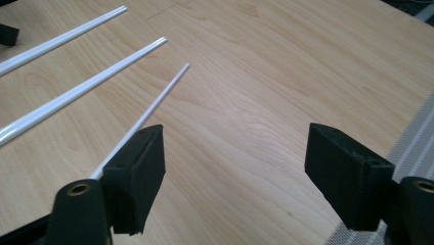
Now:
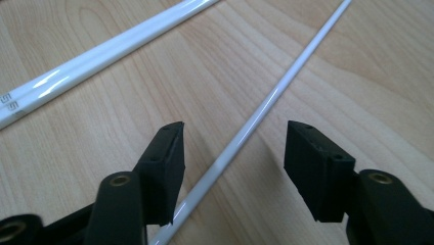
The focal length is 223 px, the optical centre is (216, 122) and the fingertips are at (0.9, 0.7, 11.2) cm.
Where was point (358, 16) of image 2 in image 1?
[194, 72]
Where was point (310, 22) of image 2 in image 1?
[167, 78]
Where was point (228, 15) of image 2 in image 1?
[122, 80]
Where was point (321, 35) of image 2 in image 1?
[172, 84]
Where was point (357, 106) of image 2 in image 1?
[189, 118]
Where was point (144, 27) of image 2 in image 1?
[72, 91]
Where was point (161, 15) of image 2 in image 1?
[83, 84]
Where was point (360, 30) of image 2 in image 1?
[194, 79]
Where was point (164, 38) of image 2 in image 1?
[85, 96]
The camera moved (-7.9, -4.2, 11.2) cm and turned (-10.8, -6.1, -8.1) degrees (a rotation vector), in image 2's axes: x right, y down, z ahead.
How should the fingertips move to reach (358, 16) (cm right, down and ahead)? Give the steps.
Same point in image 1: (194, 72)
Lens distortion: small
Without the rotation = (194, 72) rotated by (10.8, 6.1, 8.1) degrees = (228, 25)
Parallax in x = 228 − 358 = -130 px
Pixels from centre = 228 − 216 = 12 px
Depth = (focal length × move right − pixels from centre × move ahead) / parallax = (223 × (-7.9) − 12 × 11.2) / (-130) = (-1761.7 − 134.4) / (-130) = -1896.1 / (-130) = 14.6 cm
Right of the camera = (x − centre x) × depth / focal length = (358 − 216) × 14.6 / 223 = 9.3 cm
Down from the camera = (y − centre y) × depth / focal length = (16 − 122) × 14.6 / 223 = -6.9 cm
Offset = (right, down, depth) − fingertips = (9.3, -6.9, 14.6) − (0.9, 0.7, 11.2) = (8.4, -7.6, 3.4) cm
Would closing now pinch that exact spot? no
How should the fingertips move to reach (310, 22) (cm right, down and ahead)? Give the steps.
Same point in image 1: (167, 78)
Lens distortion: small
Without the rotation = (167, 78) rotated by (10.8, 6.1, 8.1) degrees = (199, 28)
Parallax in x = 199 − 310 = -111 px
Pixels from centre = 199 − 216 = -17 px
Depth = (focal length × move right − pixels from centre × move ahead) / parallax = (223 × (-7.9) − (-17) × 11.2) / (-111) = (-1761.7 − (-190.4)) / (-111) = -1571.3 / (-111) = 14.2 cm
Right of the camera = (x − centre x) × depth / focal length = (310 − 216) × 14.2 / 223 = 6.0 cm
Down from the camera = (y − centre y) × depth / focal length = (22 − 122) × 14.2 / 223 = -6.4 cm
Offset = (right, down, depth) − fingertips = (6.0, -6.4, 14.2) − (0.9, 0.7, 11.2) = (5.1, -7.1, 3.0) cm
Would closing now pinch that exact spot? no
